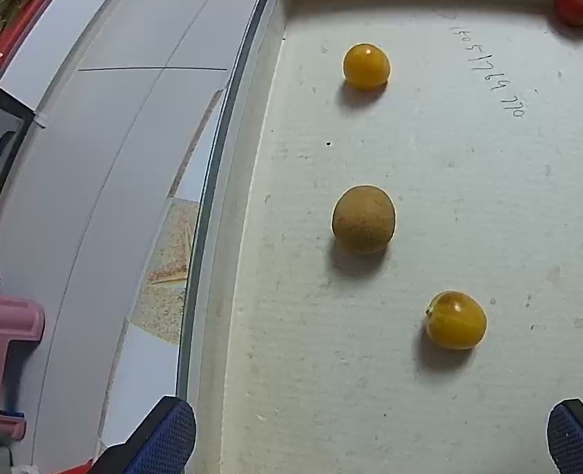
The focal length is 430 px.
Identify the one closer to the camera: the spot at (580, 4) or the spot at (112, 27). the spot at (580, 4)
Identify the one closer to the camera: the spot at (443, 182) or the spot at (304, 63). the spot at (443, 182)
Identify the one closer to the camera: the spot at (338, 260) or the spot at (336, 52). the spot at (338, 260)
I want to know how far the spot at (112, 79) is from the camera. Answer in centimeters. 115.6 cm
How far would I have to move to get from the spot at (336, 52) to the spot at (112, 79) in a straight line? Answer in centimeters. 117.6 cm
